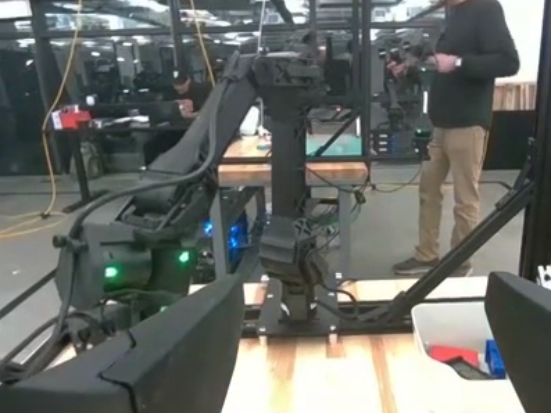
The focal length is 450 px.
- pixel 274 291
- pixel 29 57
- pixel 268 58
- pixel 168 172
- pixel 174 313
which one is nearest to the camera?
pixel 174 313

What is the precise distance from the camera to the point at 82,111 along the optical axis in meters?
4.62

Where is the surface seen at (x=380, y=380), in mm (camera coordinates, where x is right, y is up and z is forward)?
(145, -240, 600)

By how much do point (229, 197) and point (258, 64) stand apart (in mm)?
2167

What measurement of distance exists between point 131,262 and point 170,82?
4.40 meters

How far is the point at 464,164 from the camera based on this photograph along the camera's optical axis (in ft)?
7.30

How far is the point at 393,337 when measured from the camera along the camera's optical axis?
27.41 inches

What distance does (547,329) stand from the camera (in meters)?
0.08

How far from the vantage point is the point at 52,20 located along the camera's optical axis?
4.56 m

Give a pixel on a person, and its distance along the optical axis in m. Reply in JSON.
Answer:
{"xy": [460, 101], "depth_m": 2.111}

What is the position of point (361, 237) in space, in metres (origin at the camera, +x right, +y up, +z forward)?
(0.642, -0.233, 3.287)

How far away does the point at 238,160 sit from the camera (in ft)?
7.18

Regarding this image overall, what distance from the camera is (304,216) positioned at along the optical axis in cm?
66.9

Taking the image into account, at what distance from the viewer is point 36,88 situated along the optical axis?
4823 mm

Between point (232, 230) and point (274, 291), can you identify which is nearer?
point (274, 291)

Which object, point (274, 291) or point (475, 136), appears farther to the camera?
point (475, 136)

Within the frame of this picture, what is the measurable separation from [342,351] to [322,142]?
5.468 feet

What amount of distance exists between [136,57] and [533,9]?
3.73 m
